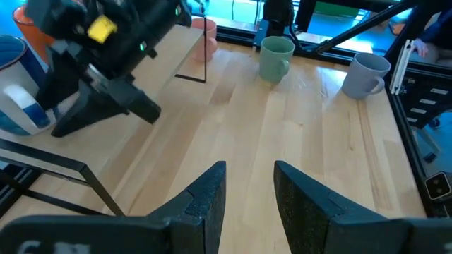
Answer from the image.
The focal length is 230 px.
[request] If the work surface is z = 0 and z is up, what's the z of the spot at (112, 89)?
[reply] 25.0 centimetres.
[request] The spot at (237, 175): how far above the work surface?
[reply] 0.0 centimetres.
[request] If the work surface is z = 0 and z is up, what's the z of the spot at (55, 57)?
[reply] 25.0 centimetres.
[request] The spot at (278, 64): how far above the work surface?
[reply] 6.2 centimetres.
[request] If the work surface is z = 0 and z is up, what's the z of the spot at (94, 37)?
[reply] 28.8 centimetres.
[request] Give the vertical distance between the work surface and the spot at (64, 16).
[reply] 30.7 centimetres.
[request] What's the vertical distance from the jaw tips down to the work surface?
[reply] 30.7 centimetres.
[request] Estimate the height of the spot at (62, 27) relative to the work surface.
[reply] 29.8 centimetres.
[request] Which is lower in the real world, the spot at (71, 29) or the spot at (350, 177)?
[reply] The spot at (350, 177).
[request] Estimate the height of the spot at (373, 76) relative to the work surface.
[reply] 8.4 centimetres.
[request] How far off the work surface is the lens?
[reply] 40.2 centimetres.
